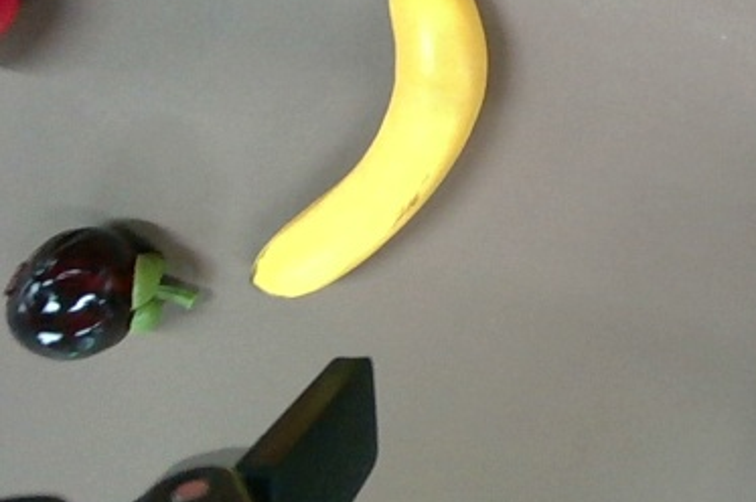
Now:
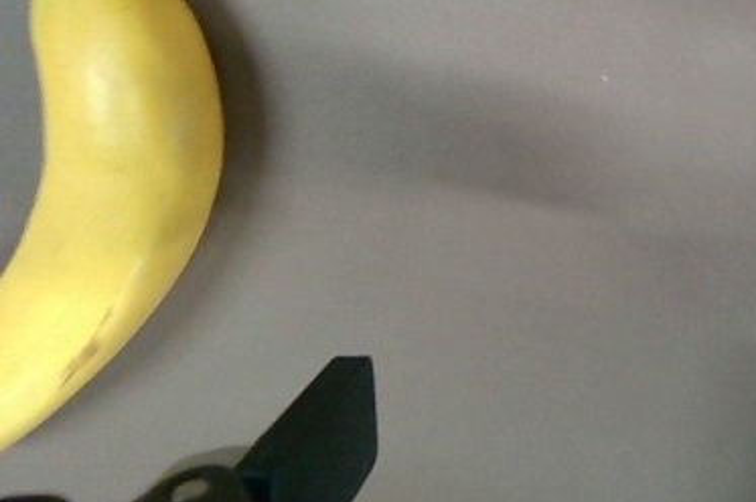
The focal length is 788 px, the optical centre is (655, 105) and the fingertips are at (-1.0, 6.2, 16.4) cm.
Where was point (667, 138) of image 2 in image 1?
out of view
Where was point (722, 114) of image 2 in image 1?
out of view
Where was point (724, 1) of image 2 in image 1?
out of view
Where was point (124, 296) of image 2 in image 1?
[436, 167]
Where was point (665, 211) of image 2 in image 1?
out of view
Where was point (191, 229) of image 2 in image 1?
[470, 130]
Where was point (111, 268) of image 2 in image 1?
[429, 150]
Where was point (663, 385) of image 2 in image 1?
out of view
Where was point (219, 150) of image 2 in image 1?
[484, 83]
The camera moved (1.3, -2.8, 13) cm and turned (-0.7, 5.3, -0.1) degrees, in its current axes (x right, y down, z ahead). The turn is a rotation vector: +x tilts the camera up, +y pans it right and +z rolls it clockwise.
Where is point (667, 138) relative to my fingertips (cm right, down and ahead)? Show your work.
Same point in image 1: out of view, so can't triangulate
Depth by eye: about 23.7 cm
Right of the camera = (x - centre x) * depth / focal length = (667 - 655) * 23.7 / 788 = 0.4 cm
Down from the camera = (y - centre y) * depth / focal length = (138 - 105) * 23.7 / 788 = 1.0 cm
Offset = (right, down, depth) - fingertips = (0.4, 1.0, 23.7) - (-1.0, 6.2, 16.4) = (1.4, -5.2, 7.3) cm
Between the fingers? no
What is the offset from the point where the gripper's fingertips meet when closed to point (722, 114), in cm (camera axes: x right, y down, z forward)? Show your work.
Same point in image 1: out of view, so can't triangulate
Depth by eye: about 23.6 cm
Right of the camera = (x - centre x) * depth / focal length = (722 - 655) * 23.6 / 788 = 2.0 cm
Down from the camera = (y - centre y) * depth / focal length = (114 - 105) * 23.6 / 788 = 0.3 cm
Offset = (right, down, depth) - fingertips = (2.0, 0.3, 23.6) - (-1.0, 6.2, 16.4) = (3.0, -5.9, 7.2) cm
Between the fingers? no
